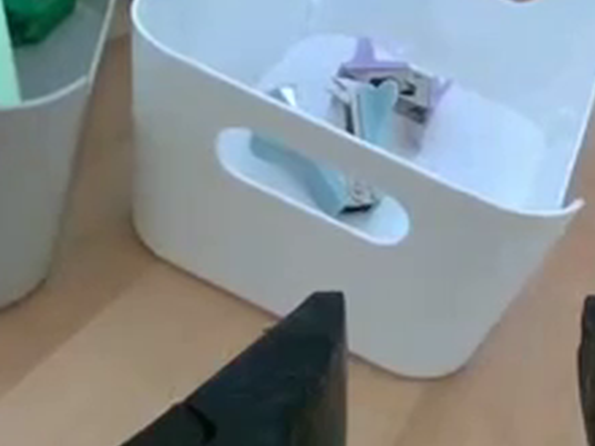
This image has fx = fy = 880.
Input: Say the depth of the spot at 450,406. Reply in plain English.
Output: Its depth is about 273 mm.
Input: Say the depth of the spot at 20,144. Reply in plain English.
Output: Its depth is about 214 mm.
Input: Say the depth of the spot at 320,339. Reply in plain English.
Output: Its depth is about 92 mm.
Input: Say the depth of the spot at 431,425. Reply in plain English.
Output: Its depth is about 267 mm.
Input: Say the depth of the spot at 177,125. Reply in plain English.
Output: Its depth is about 236 mm.
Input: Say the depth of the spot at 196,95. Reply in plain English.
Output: Its depth is about 229 mm.
